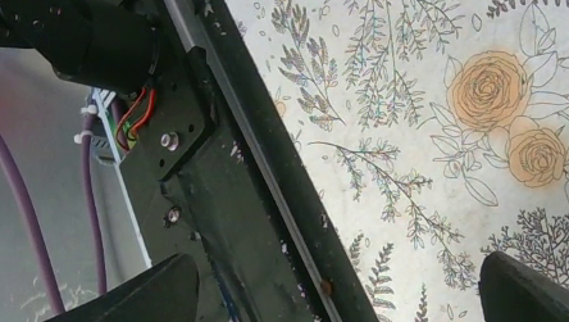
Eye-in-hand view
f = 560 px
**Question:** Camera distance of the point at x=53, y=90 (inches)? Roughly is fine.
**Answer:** 23

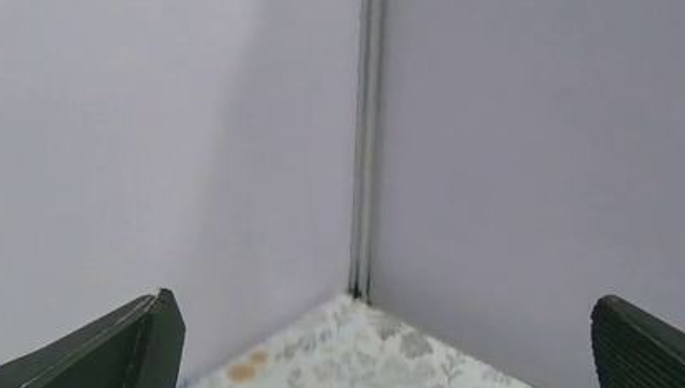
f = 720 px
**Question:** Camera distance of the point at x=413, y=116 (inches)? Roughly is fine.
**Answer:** 42

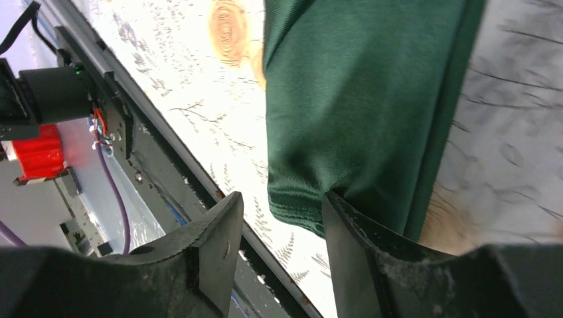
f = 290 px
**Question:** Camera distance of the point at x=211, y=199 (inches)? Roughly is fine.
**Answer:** 10

